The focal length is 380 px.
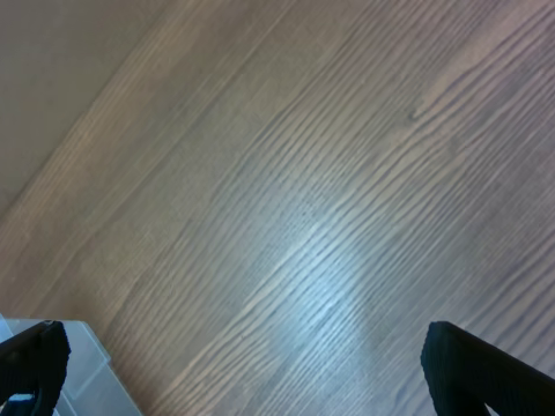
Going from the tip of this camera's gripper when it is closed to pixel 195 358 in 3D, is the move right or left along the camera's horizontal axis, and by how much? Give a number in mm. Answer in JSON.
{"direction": "left", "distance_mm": 84}

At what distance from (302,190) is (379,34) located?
19.7cm

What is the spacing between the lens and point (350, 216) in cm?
40.4

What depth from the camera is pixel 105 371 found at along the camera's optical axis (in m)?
0.441

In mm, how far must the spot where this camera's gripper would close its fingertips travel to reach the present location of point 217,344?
349

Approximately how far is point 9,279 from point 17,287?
22 mm

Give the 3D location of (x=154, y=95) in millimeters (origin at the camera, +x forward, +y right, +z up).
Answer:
(507, -172, 157)

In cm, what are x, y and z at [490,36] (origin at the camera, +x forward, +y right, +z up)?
(40.1, 21.5, 17.5)

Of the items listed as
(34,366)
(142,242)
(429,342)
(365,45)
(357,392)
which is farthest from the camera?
(142,242)

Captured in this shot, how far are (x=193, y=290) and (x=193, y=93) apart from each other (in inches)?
10.10

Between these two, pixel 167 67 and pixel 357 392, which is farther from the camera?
pixel 167 67

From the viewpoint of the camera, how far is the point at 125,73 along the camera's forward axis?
0.529 m

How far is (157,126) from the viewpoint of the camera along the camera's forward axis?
19.47 inches

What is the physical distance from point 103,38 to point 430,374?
56.3 centimetres

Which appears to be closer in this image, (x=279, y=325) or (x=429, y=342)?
(x=429, y=342)

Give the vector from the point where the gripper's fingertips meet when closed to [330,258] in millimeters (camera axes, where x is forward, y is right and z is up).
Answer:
(308, 64, -18)

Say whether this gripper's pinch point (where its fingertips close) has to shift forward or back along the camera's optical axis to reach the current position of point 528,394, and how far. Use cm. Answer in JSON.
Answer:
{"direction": "back", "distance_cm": 2.8}

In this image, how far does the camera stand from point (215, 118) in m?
0.472

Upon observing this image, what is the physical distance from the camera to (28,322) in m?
0.381

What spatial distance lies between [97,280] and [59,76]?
283mm

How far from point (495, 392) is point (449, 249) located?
0.324 metres

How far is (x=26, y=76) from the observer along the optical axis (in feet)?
1.478

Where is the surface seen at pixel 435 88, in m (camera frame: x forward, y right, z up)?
(0.406, 0.163, 0.125)

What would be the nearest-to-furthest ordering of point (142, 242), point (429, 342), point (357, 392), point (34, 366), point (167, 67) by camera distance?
point (34, 366) → point (429, 342) → point (357, 392) → point (142, 242) → point (167, 67)

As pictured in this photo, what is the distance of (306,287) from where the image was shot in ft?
1.321

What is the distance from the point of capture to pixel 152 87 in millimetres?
510

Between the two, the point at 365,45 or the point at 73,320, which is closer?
the point at 365,45
